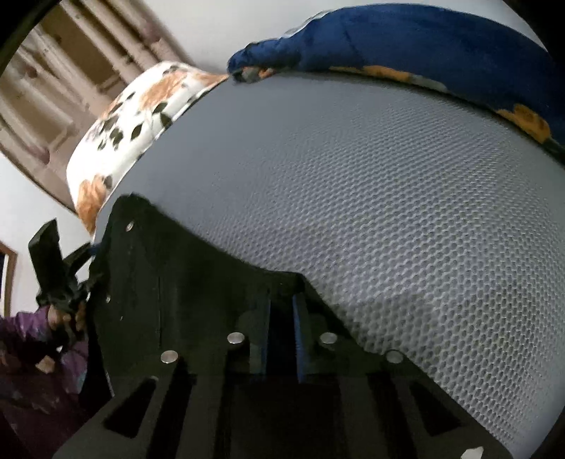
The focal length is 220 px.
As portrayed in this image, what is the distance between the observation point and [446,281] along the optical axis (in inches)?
4.21

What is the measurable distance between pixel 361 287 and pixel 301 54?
34.6 cm

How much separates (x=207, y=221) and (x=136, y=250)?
0.086 meters

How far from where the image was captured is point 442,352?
0.090 m

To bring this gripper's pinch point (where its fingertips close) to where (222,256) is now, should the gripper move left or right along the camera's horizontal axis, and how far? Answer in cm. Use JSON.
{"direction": "left", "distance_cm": 4.8}

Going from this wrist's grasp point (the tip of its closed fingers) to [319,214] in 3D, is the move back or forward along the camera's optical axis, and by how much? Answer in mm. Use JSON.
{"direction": "forward", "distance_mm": 40}

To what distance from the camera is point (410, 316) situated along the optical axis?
110 mm

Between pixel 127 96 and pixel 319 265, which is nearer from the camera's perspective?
pixel 319 265

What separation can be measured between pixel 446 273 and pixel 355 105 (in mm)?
212

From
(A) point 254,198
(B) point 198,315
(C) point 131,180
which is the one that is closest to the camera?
(B) point 198,315

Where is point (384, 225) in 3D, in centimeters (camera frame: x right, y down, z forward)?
(7.3, -1.0, 14.2)

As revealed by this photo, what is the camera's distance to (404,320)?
11.0cm

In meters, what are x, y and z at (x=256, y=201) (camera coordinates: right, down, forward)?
(-0.024, -0.037, 0.206)

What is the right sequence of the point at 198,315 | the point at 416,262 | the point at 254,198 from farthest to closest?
the point at 254,198, the point at 198,315, the point at 416,262

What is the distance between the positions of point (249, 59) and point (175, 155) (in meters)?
0.265

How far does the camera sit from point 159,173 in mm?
364

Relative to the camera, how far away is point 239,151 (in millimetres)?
262

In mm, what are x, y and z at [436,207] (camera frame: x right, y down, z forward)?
(114, -24, 129)

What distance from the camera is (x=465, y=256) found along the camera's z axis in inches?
4.18

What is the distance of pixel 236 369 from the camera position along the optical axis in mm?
63

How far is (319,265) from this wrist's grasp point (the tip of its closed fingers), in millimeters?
38

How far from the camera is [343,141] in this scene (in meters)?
0.194

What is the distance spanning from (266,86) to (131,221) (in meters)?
0.337

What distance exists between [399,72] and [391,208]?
19.1cm

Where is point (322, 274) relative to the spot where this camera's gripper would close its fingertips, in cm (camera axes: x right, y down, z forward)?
(2.7, -1.3, 1.7)

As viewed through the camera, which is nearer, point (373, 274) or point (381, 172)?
point (373, 274)

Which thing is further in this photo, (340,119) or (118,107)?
(118,107)
